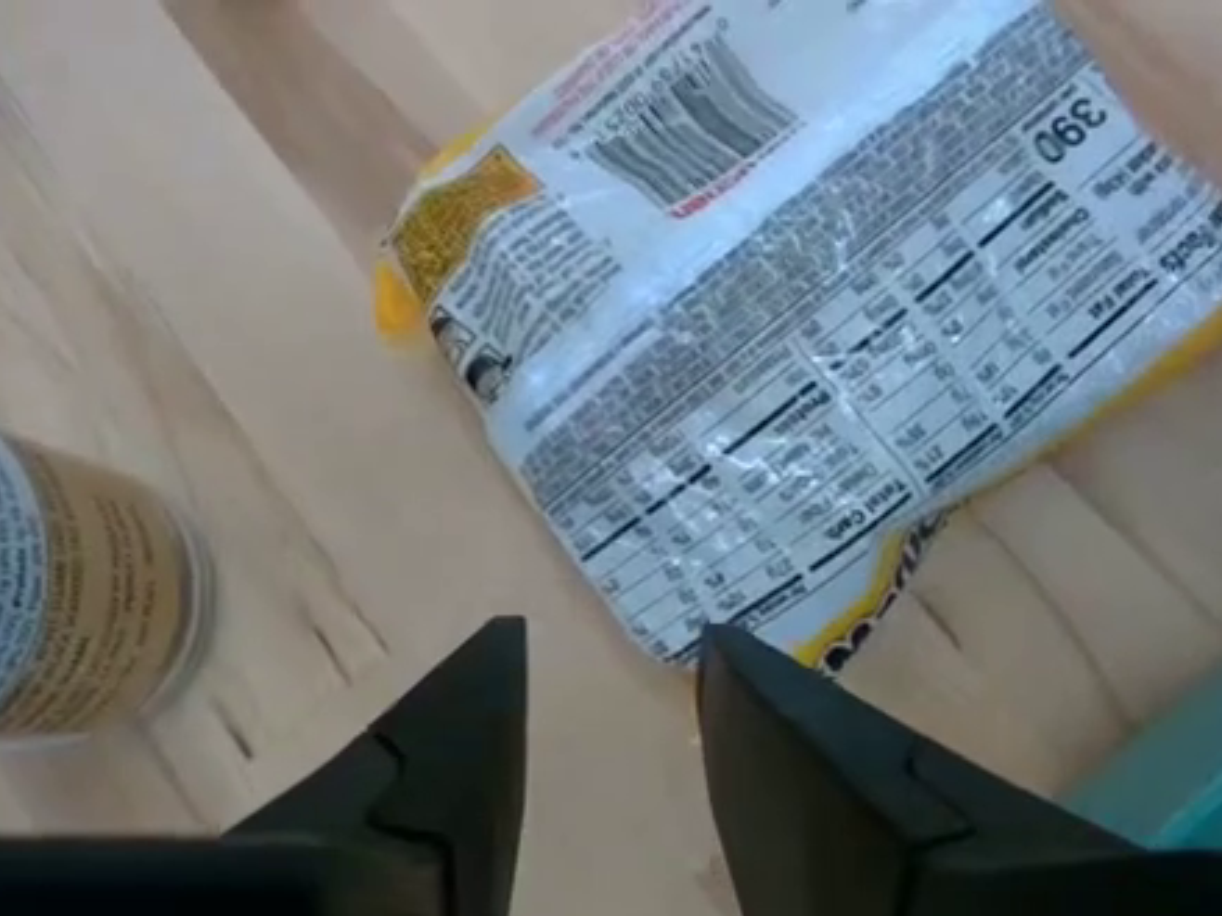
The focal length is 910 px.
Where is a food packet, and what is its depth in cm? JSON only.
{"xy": [819, 249], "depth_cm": 13.6}
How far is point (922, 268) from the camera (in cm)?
13.6
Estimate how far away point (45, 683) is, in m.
0.148
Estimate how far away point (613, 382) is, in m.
0.142
